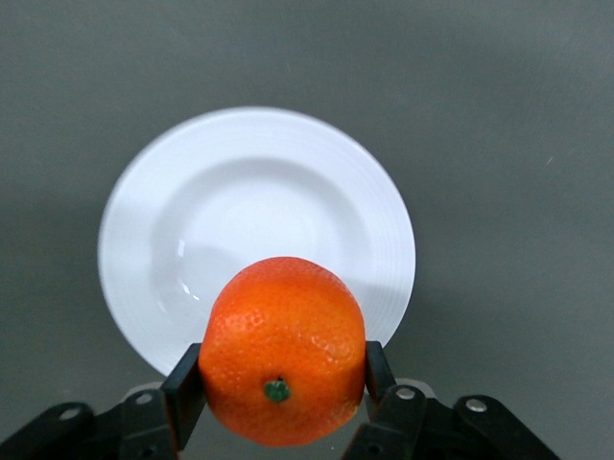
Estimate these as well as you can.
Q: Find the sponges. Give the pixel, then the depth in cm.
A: No sponges in view, so I can't say.
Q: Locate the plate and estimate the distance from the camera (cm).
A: (260,192), 27 centimetres
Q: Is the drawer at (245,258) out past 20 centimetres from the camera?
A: No drawer in view, so I can't say.
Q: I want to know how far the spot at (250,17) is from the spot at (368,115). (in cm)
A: 10 centimetres
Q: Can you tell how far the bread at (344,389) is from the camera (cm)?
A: I'd need a view that shows the bread, and this one doesn't.
